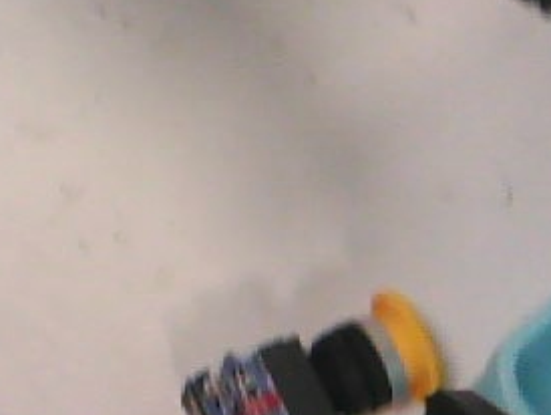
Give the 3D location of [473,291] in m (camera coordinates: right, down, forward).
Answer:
(0.072, 0.031, 0.381)

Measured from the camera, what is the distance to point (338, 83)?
0.407 metres

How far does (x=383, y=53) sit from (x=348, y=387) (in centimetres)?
15.3

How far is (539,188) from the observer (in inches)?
15.94

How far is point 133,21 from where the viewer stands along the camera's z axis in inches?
15.66

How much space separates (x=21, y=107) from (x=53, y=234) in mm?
54

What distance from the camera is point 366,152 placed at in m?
0.396

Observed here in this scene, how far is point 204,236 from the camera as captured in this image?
366 mm

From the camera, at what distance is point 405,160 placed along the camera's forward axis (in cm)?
39.9

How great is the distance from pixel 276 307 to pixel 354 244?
4.0 centimetres

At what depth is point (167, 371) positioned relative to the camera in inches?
13.48

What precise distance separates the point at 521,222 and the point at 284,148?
0.309ft

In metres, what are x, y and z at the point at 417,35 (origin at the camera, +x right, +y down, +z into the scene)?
(0.058, -0.071, 0.424)

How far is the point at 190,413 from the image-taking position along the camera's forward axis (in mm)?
328

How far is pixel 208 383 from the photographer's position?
1.033 ft

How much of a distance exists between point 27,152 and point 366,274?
0.135m

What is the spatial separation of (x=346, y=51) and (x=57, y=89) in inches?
4.72

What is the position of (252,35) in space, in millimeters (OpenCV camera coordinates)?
(-10, -70, 407)
